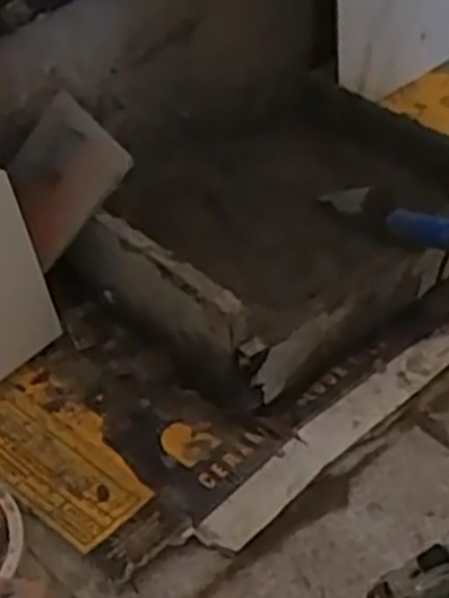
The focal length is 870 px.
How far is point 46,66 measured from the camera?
1045 mm

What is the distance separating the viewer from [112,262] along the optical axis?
0.967 m

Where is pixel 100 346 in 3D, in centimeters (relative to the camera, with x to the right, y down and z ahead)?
(-14.2, 5.5, 99.0)

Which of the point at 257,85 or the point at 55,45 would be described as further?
the point at 257,85

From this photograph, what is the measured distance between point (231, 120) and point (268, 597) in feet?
2.451

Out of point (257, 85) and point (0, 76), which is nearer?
point (0, 76)

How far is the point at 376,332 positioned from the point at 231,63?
0.459 m

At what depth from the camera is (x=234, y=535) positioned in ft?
2.697

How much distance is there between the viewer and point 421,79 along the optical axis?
143.0 cm

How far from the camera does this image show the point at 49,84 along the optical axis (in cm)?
107.0

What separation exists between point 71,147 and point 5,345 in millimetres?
233

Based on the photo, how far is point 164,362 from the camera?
38.17 inches

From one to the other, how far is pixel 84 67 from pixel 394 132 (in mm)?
406

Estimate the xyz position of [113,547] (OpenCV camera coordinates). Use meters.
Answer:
(-0.104, 0.234, 0.799)

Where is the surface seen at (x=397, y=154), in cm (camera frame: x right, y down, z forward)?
(21.3, -17.7, 114.1)

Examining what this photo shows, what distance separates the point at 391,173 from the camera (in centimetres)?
110.3

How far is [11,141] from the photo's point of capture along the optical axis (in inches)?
43.34

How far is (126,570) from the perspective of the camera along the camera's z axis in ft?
2.564

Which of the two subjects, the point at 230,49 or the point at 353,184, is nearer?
the point at 353,184

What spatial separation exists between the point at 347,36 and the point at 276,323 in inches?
21.67

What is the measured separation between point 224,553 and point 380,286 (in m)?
0.347
